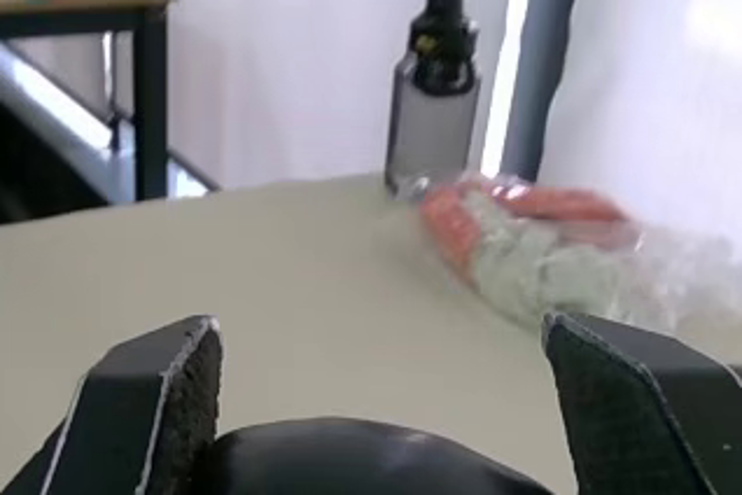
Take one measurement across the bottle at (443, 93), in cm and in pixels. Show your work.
Real size ≈ 8.2 cm
Opposite edges: (395, 87), (476, 98)
Size in the image = √((476 − 395)² + (98 − 87)²) = 82 px
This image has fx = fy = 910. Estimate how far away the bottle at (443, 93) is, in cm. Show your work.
Distance = focal length × real size / size in the image = 910 × 8.2 / 82 = 91.0 cm
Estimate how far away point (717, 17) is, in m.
0.92
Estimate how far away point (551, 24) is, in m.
1.09
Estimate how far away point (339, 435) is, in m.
0.09
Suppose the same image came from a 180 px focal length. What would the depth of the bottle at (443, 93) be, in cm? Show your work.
Distance = focal length × real size / size in the image = 180 × 8.2 / 82 = 18.0 cm
